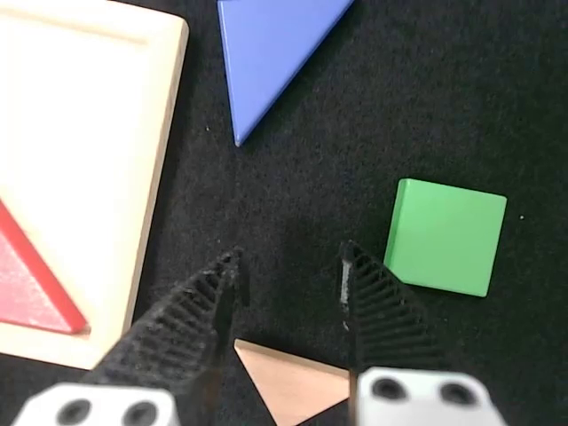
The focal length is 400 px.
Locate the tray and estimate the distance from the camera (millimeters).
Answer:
(133, 133), 141 millimeters

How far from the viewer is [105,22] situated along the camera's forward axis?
13.8 centimetres

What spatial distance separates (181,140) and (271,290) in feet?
0.205

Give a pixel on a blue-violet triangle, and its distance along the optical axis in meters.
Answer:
(266, 43), 0.134 meters

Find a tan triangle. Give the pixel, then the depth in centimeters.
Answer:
[297,391], 14.2 centimeters

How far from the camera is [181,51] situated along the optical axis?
0.139 metres

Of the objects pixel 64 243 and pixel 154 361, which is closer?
pixel 154 361

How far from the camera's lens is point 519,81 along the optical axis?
144mm

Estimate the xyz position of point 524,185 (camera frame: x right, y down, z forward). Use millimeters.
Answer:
(88, -8, 145)

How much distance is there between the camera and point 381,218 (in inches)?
5.71

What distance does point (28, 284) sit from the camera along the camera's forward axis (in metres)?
0.142

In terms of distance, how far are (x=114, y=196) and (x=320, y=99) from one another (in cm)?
8.1

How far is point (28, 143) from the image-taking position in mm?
142

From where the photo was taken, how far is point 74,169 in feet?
0.468

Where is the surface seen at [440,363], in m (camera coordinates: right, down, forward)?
(0.033, 0.032, 0.083)

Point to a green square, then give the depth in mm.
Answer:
(447, 238), 138 mm

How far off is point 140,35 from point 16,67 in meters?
0.046

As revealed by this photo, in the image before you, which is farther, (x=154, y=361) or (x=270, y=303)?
(x=270, y=303)

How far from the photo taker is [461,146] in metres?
0.145

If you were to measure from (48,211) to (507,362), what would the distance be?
0.173 metres
